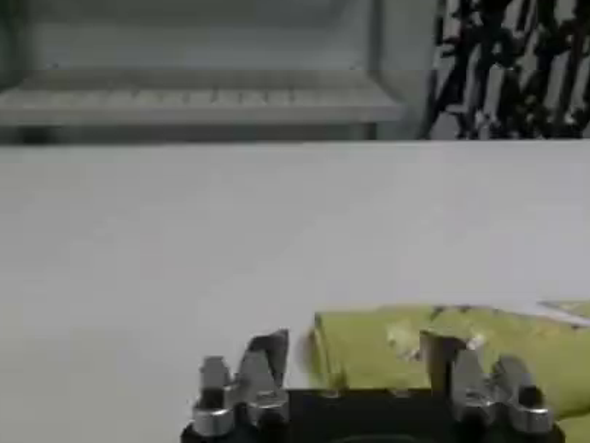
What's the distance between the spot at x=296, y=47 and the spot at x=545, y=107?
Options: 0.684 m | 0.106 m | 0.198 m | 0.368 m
0.684 m
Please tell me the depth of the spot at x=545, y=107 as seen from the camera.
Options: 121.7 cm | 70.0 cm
121.7 cm
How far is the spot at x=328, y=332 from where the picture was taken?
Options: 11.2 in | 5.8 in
11.2 in
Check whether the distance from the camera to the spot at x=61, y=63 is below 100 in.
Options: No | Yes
Yes
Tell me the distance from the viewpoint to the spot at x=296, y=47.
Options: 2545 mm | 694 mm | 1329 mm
1329 mm
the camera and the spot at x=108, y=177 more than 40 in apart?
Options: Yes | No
No
